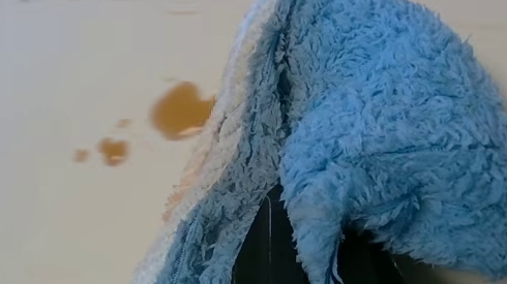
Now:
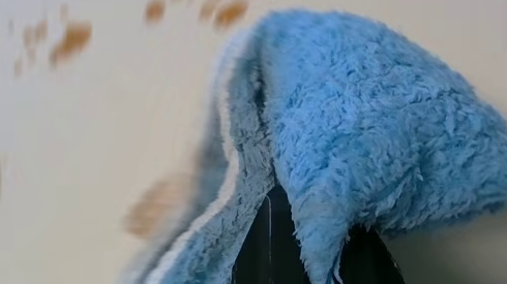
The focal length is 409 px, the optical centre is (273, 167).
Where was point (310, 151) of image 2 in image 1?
moved
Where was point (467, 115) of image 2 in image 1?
moved
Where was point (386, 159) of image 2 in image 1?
moved
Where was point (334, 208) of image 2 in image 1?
moved
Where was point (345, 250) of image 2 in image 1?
on the gripper
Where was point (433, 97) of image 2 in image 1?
moved
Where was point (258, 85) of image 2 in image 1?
moved
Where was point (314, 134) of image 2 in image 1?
moved
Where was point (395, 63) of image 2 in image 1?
moved
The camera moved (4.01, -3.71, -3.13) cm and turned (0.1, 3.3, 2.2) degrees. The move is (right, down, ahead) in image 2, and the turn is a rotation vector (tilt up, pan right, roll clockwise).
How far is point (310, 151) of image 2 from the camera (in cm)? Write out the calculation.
Match in image 1: it moved, so can't triangulate
Depth by eye ≈ 9.8 cm
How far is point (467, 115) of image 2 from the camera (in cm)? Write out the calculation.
Match in image 1: it moved, so can't triangulate
Depth by eye ≈ 9.8 cm
